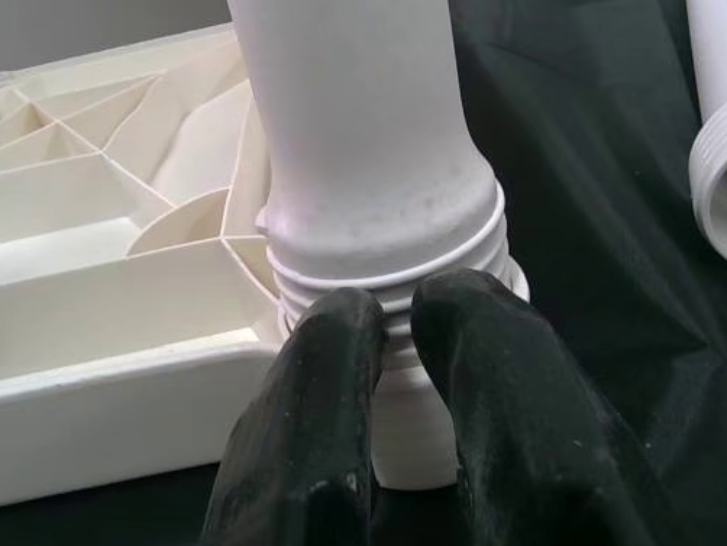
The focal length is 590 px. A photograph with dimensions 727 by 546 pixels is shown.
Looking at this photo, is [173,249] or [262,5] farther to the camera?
[173,249]

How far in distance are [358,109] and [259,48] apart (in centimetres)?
1.8

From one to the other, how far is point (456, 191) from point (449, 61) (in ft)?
0.071

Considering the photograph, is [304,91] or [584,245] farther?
[584,245]

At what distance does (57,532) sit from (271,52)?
14.3cm

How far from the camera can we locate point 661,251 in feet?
0.703

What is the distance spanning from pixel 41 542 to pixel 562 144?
10.55 inches

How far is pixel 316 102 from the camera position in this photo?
0.091 meters

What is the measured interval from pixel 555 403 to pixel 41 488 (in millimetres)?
159

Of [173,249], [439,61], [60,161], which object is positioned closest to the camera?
[439,61]

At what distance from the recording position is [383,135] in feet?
0.305

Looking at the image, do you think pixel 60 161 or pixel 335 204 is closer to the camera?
pixel 335 204

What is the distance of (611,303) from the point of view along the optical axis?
195mm

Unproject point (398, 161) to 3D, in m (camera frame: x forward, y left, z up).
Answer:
(0.096, -0.006, 0.018)

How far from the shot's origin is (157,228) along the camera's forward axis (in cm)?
19.4

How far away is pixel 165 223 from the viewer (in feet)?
0.638

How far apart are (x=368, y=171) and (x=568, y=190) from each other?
0.187 meters

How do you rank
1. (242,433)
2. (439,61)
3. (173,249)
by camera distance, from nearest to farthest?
(242,433)
(439,61)
(173,249)

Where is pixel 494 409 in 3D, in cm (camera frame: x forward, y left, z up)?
(6.5, -1.4, -1.5)

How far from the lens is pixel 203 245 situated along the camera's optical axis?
168 millimetres

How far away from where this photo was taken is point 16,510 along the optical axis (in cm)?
16.9

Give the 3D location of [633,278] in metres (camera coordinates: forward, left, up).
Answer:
(0.204, -0.093, -0.002)

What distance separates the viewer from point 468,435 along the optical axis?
0.073 meters
